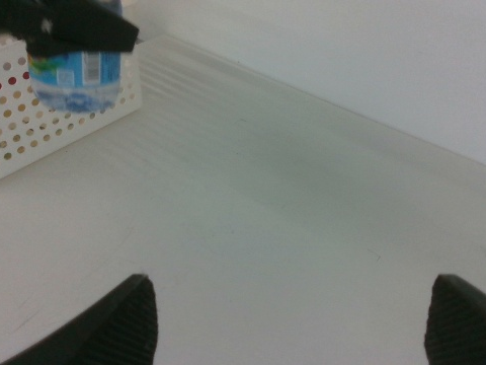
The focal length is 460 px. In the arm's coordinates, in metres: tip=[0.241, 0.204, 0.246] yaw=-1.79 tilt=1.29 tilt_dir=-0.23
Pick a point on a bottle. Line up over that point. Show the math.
Bottle: pixel (78, 75)
Where the gripper would land: below the picture
Gap right in the picture ≈ -0.137 m
Gap up in the picture ≈ 0.218 m
Picture right, in the arm's axes = (cos(yaw), sin(yaw)) = (cos(-1.79), sin(-1.79)) = (-0.217, -0.976)
Picture up, in the arm's axes = (-sin(yaw), cos(yaw)) = (0.976, -0.217)
Move = gap right * picture right + gap up * picture up = -0.137 * (-0.217, -0.976) + 0.218 * (0.976, -0.217) = (0.242, 0.086) m
New position = tip + move = (0.241, 0.204) + (0.242, 0.086) = (0.483, 0.290) m
Distance to move = sqrt(0.242^2 + 0.086^2) = 0.257 m
Lined up already (within 0.02 m)? 0.257 >= 0.02, so no
